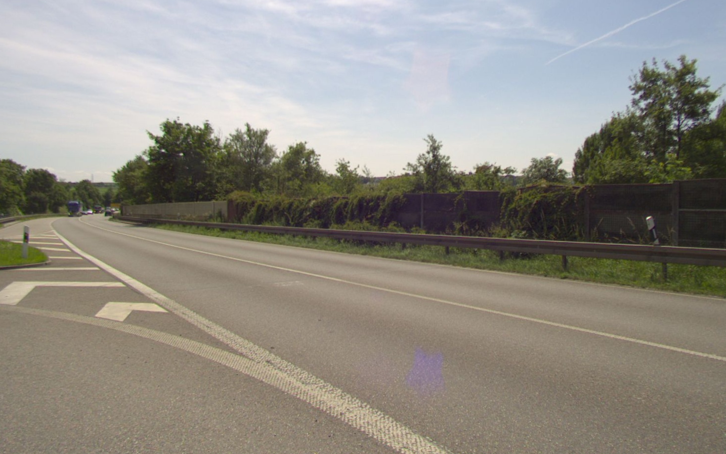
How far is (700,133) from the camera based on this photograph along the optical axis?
68.5ft

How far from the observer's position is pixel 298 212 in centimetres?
2374

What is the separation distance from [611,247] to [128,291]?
31.3ft

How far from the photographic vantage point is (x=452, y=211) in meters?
15.8

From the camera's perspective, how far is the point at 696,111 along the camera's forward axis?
2100 centimetres

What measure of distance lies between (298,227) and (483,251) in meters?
11.9

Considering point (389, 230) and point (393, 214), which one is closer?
point (389, 230)

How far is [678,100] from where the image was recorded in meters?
21.1

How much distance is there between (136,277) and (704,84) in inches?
924

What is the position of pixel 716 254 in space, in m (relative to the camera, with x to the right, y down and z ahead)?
(6.21, 0.47, 8.62)

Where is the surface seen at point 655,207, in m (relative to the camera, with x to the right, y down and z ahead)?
(6.45, -0.42, 10.81)

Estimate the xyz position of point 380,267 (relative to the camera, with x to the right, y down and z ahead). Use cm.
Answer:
(47, 104, 1305)

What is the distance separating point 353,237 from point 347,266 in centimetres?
437

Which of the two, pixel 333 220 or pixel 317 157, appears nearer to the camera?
pixel 333 220

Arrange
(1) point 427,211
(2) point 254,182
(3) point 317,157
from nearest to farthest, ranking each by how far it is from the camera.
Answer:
(1) point 427,211
(2) point 254,182
(3) point 317,157

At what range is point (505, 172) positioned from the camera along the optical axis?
27.3 meters

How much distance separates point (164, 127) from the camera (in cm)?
5215

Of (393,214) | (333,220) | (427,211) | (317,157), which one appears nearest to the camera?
(427,211)

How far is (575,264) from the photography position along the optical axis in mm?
11126

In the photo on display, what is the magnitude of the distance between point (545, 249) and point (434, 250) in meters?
4.02

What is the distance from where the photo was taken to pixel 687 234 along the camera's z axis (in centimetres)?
1032

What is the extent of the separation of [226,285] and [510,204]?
8053 mm
